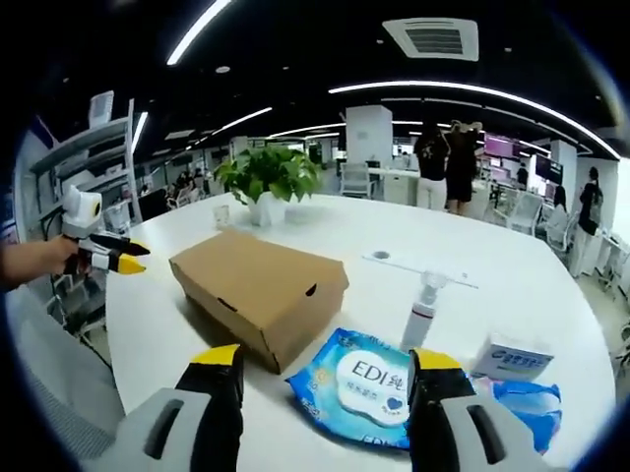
Estimate depth: the shoe box at (258, 293). [cm] -> 23.0 cm.
Report the depth value at the white spray bottle at (422, 313). [cm] -> 20.0 cm.
Given 300 cm, is the surface at (370, 89) nearer the camera than that? (Y/N) -> N.
Distance of the shoe box at (258, 293) relative to the white spray bottle at (422, 313), in cm? -> 18.5 cm.
Say the depth of the surface at (291, 157). [cm] -> 67.1 cm.
I'd like to know which is nearer the camera: the surface at (188, 314) or the surface at (351, 156). -> The surface at (188, 314).
Can you tell how far the surface at (302, 335) is from the camera, in cm? -> 24.7 cm.
Is the surface at (160, 163) further away from the camera than the surface at (380, 323)? (Y/N) -> Y.
